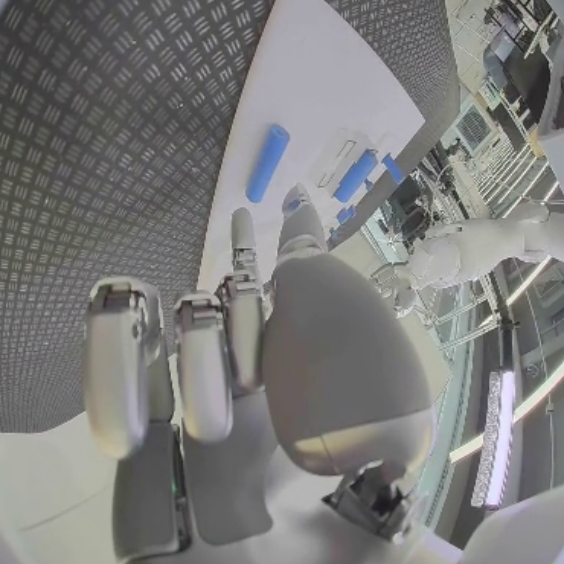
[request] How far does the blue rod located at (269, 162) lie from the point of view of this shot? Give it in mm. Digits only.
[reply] 128
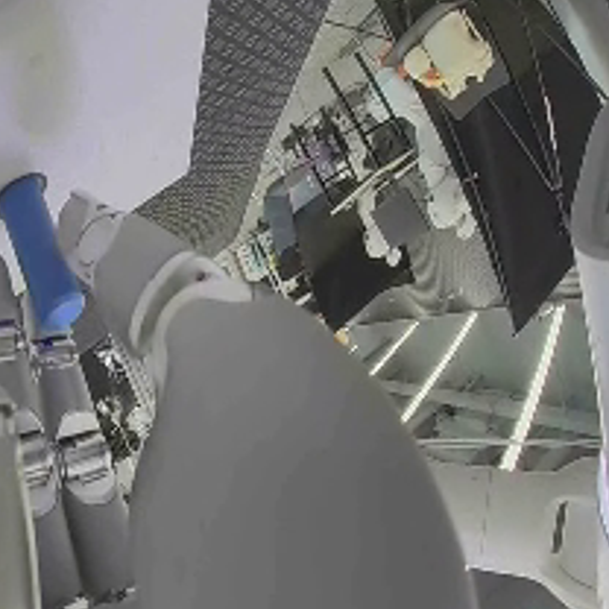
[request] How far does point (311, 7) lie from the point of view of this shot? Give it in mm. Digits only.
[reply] 171
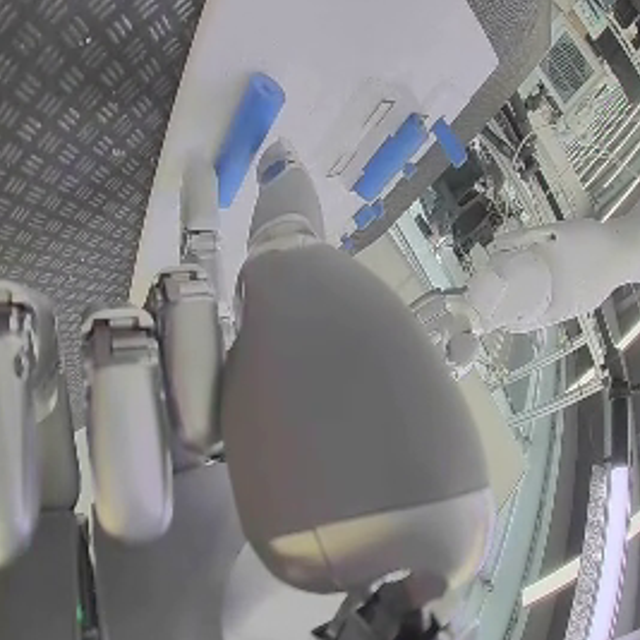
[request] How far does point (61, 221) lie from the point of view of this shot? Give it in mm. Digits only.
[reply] 95
